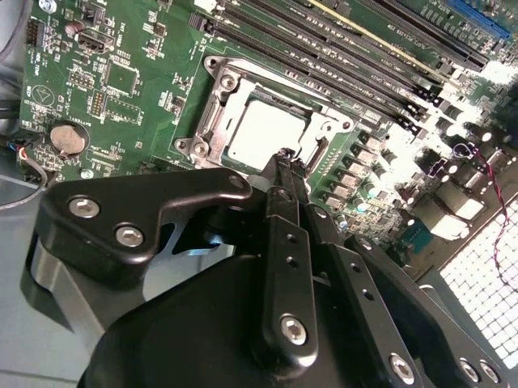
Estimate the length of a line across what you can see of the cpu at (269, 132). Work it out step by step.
Actual span ≈ 4.2 cm
Endpoints: (255, 167), (280, 109)
Apparent span = sqrt((280 - 255)^2 + (167 - 109)^2) = 63 px
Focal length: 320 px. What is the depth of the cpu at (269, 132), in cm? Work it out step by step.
Distance = focal length * actual span / apparent span = 320 * 4.2 / 63 = 21.3 cm
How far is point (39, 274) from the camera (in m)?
0.074
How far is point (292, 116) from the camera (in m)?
0.198
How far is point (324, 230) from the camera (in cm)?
11.2
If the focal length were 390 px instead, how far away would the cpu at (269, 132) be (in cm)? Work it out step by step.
Distance = focal length * actual span / apparent span = 390 * 4.2 / 63 = 26.0 cm
